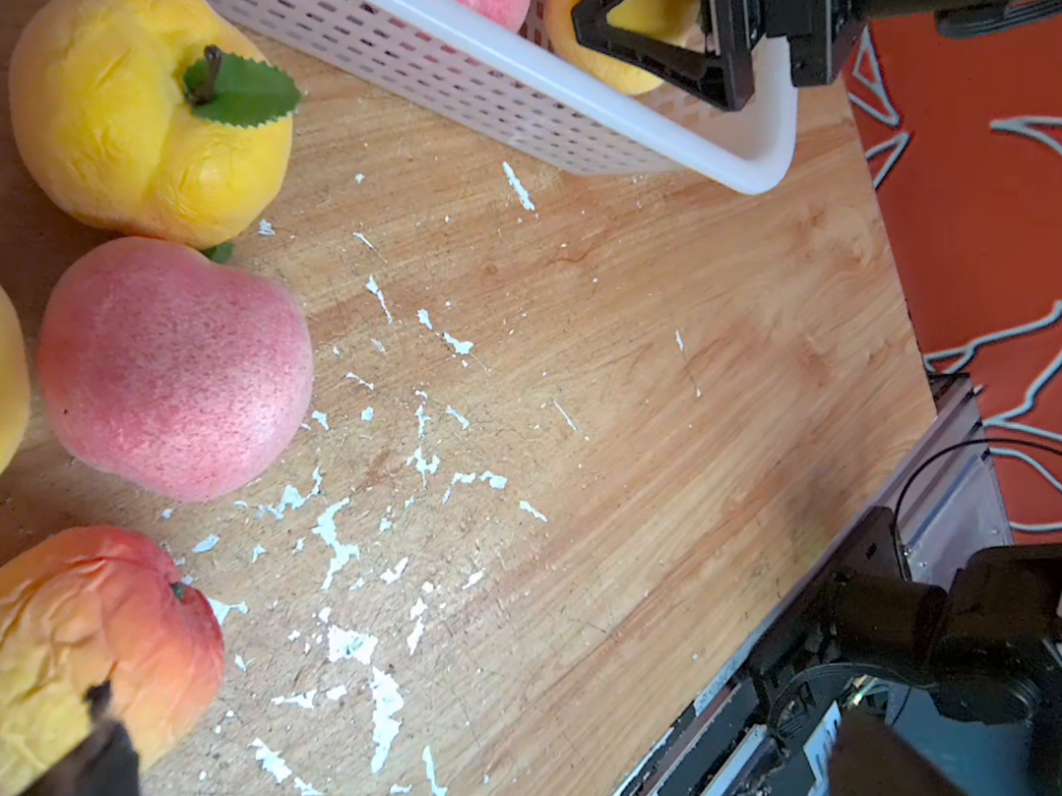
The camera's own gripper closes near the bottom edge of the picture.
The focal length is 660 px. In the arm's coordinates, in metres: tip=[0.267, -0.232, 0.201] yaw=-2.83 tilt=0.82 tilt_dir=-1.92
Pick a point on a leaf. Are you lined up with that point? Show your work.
Leaf: at (239, 91)
Going straight down, the gripper lands at: (221, 607)
Error right in the image ≈ -0.013 m, after correcting for the viewing angle (in raw pixels, the point is right of the landing spot)
Error up in the image ≈ 0.143 m
Image right, in the arm's axes = (cos(yaw), sin(yaw)) = (cos(-2.83), sin(-2.83)) = (-0.952, -0.307)
Image up, in the arm's axes = (-sin(yaw), cos(yaw)) = (0.307, -0.952)
Move = error right × image right + error up × image up = -0.013 × (-0.952, -0.307) + 0.143 × (0.307, -0.952) = (0.056, -0.132) m
Target = tip + move = (0.267, -0.232) + (0.056, -0.132) = (0.323, -0.364) m
Length of the move = √(0.056² + (-0.132)²) = 0.143 m
Lined up (within 0.02 m)? 0.143 ≥ 0.02, so no
